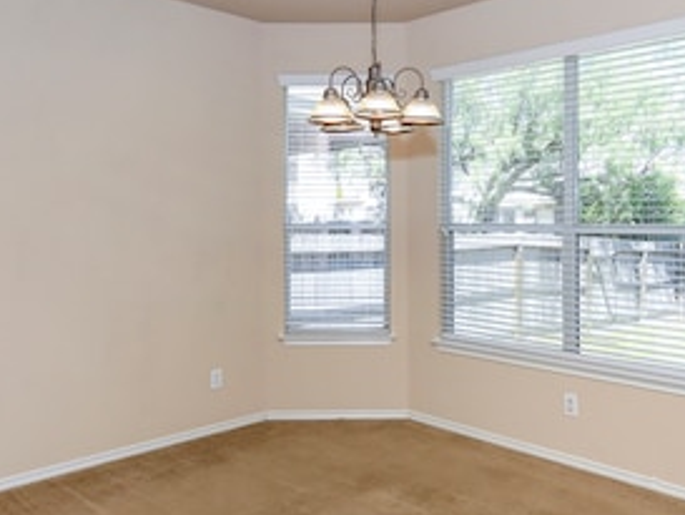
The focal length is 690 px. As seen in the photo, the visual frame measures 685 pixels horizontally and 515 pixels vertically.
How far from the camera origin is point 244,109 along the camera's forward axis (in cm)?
484

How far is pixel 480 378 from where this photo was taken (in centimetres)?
450

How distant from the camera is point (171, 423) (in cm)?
453

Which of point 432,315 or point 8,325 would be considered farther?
point 432,315

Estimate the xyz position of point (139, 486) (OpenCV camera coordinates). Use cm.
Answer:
(-109, 123, 383)

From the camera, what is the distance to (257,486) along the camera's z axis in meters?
3.79

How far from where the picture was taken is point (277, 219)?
4972 mm

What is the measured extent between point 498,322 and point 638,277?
0.99 metres

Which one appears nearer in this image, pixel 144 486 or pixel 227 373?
pixel 144 486

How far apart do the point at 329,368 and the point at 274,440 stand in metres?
0.69

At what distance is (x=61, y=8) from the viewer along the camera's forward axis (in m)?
3.91

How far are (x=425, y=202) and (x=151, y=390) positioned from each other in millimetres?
2183

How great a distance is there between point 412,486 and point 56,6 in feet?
10.8

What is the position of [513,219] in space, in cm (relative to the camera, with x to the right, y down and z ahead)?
(110, -24, 435)

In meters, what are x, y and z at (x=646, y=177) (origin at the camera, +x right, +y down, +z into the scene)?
(1.66, -0.44, 3.67)

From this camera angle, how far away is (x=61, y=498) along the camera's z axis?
368 cm

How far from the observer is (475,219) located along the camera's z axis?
4556 mm

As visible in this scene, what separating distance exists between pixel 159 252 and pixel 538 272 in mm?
2382

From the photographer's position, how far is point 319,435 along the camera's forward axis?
4608 millimetres

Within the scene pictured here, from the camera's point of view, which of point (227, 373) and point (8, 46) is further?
point (227, 373)

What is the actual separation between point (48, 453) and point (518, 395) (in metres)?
2.76
